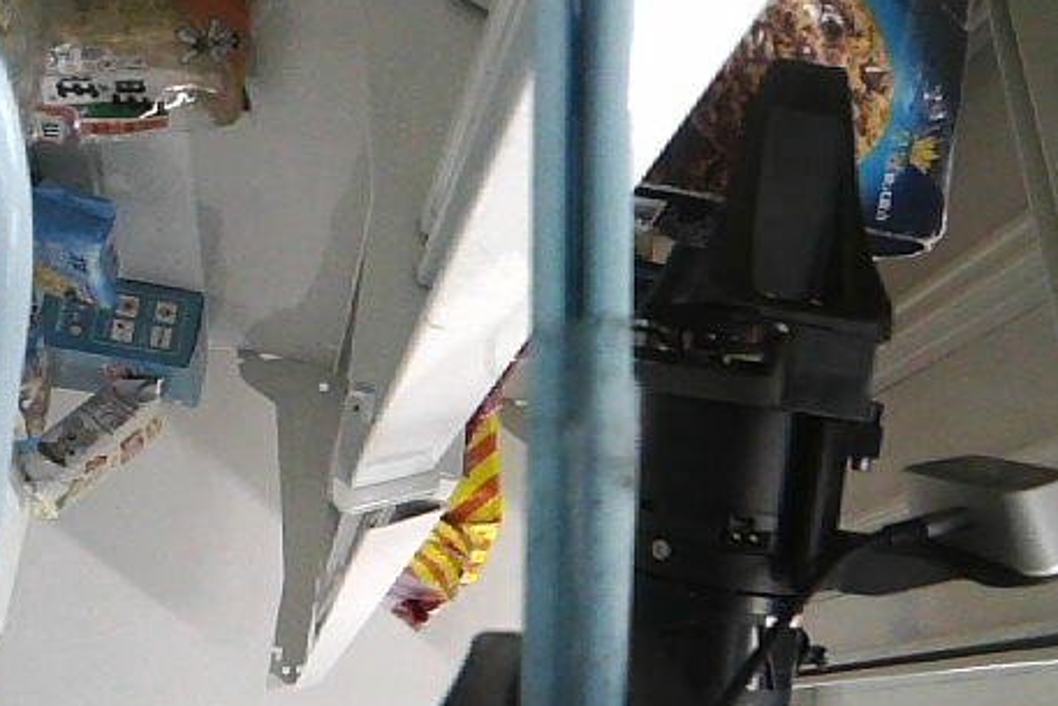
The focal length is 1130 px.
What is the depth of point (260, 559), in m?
1.39
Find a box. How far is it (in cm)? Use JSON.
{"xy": [151, 334], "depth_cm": 109.7}
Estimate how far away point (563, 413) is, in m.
0.09
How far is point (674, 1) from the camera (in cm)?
14.5
